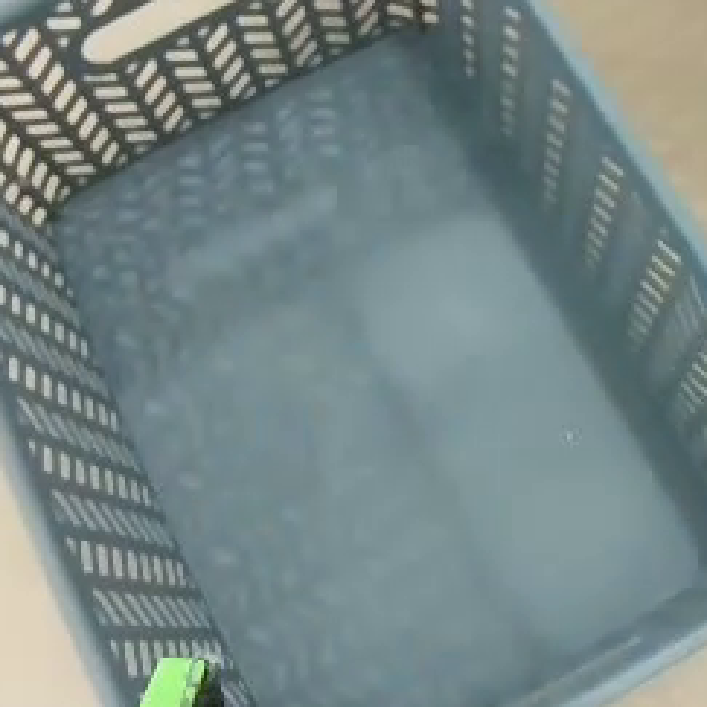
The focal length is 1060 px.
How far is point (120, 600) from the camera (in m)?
0.320
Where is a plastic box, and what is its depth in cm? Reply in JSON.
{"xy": [391, 408], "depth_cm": 42.6}
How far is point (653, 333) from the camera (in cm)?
38.8
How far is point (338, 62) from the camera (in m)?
0.478
